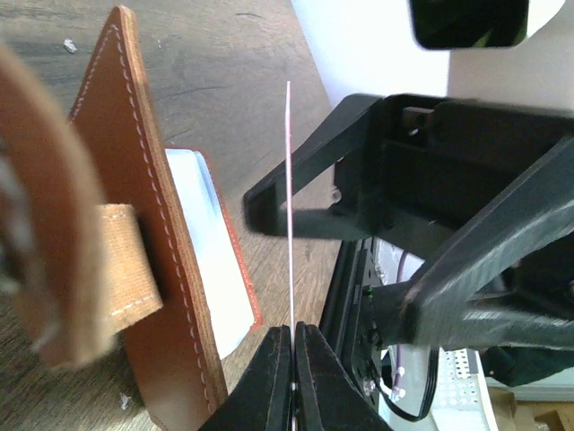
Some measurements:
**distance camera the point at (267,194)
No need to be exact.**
I'd estimate 0.12 metres.

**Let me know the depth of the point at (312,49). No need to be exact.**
Maybe 0.56 metres.

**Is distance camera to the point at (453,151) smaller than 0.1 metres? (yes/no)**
no

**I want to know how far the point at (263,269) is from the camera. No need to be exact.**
I'd say 0.23 metres.

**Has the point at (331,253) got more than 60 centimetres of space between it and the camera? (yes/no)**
no

